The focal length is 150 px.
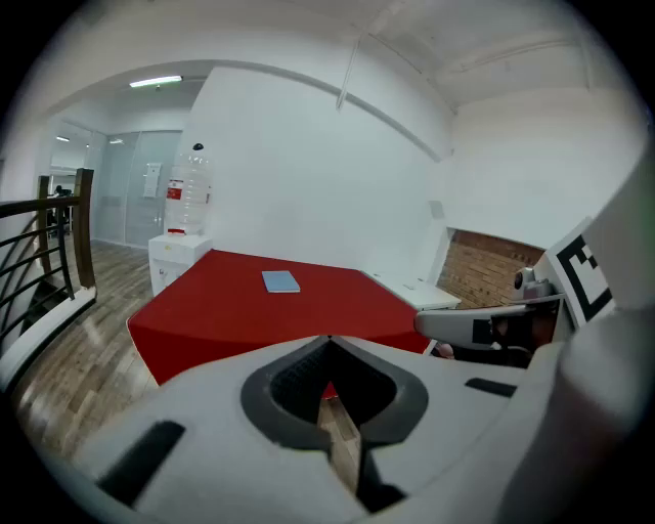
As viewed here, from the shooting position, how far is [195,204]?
67.5 centimetres

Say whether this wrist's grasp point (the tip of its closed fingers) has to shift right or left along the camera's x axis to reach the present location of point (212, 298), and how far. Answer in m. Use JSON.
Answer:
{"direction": "left", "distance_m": 0.426}

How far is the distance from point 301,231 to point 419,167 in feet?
4.343

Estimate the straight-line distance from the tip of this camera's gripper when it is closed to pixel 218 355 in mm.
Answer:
427

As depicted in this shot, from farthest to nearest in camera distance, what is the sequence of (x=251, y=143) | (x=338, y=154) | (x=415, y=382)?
(x=338, y=154) > (x=251, y=143) > (x=415, y=382)

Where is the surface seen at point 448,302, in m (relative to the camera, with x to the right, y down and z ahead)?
(1.037, 0.357, 1.115)

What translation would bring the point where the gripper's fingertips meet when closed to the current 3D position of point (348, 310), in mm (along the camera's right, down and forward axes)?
(80, 167, 555)

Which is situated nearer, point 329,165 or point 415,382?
point 415,382

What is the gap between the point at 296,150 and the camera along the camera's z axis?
3.009 feet

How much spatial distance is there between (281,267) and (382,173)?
1.106 metres

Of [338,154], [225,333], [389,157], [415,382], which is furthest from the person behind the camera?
[389,157]

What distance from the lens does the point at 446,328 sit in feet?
0.353

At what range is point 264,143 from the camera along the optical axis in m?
0.835

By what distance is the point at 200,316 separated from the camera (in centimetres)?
37.1

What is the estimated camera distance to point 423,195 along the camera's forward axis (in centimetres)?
138.2

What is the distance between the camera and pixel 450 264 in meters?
1.528

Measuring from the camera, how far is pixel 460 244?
144.2cm

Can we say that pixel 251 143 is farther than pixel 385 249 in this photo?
No

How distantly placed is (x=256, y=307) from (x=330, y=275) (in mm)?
600

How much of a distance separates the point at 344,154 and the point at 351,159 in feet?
0.225

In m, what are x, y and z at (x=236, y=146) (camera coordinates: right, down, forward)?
(-0.597, -0.747, 0.784)

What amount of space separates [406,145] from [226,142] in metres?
1.491

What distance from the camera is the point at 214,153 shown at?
744 mm

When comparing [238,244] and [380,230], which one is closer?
[238,244]

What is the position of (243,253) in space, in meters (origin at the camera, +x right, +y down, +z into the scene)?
(-0.602, -0.056, 1.007)

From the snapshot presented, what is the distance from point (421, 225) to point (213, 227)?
6.112ft

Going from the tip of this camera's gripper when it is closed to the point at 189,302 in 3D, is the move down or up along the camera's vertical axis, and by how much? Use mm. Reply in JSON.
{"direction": "down", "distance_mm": 85}
